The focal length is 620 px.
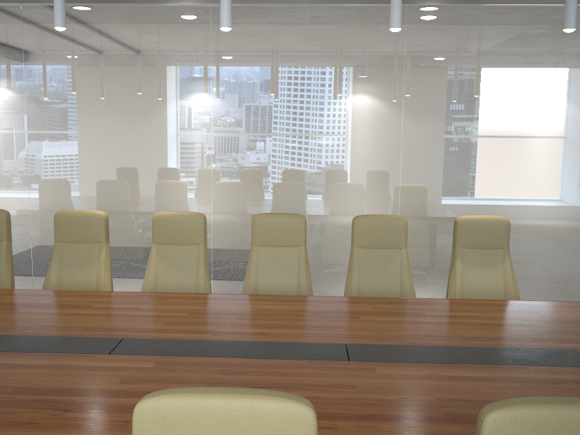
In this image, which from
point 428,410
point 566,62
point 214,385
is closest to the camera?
point 428,410

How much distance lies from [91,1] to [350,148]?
308 centimetres

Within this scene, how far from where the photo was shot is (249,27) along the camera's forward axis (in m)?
6.40

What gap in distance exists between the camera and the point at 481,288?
487 centimetres

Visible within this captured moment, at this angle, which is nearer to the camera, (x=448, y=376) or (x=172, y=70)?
(x=448, y=376)

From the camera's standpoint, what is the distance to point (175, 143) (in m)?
6.57

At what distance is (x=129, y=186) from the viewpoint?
664 cm

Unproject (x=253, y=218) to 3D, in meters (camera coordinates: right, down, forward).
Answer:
(-0.29, 0.01, 4.88)

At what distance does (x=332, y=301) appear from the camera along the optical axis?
166 inches

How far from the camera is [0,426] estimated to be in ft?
7.64

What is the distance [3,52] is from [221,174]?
8.62ft

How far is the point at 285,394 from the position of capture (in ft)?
4.78

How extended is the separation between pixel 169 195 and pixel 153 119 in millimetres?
814

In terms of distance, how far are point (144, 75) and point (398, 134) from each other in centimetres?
274

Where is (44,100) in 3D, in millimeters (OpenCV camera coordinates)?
(-2617, -1241, 6539)

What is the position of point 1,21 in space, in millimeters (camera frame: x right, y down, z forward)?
(-3026, -2059, 6443)

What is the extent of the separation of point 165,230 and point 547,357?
2914 mm

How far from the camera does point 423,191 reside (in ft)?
21.6

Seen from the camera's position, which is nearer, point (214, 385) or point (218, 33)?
point (214, 385)

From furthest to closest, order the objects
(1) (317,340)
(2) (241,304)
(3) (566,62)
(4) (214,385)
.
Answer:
1. (3) (566,62)
2. (2) (241,304)
3. (1) (317,340)
4. (4) (214,385)

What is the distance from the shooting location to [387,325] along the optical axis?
3.70m

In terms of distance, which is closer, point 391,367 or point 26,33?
point 391,367

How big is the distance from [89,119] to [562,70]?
16.2 feet
